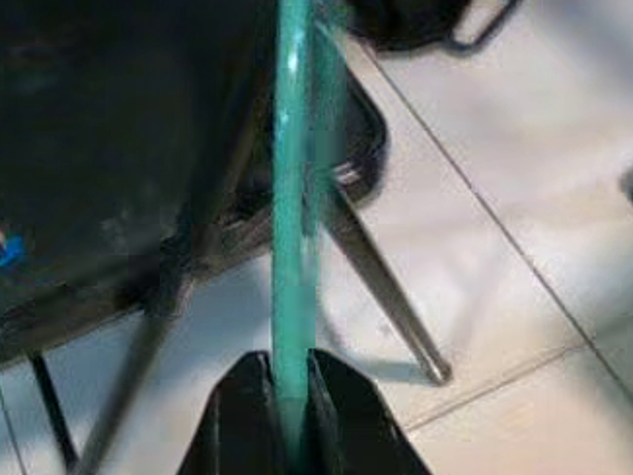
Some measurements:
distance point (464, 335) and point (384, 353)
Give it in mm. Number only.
84
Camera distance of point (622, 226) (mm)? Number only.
900
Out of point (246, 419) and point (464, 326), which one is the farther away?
point (464, 326)
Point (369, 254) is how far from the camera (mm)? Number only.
612
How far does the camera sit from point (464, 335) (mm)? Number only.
828
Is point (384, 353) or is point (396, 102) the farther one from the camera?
point (396, 102)
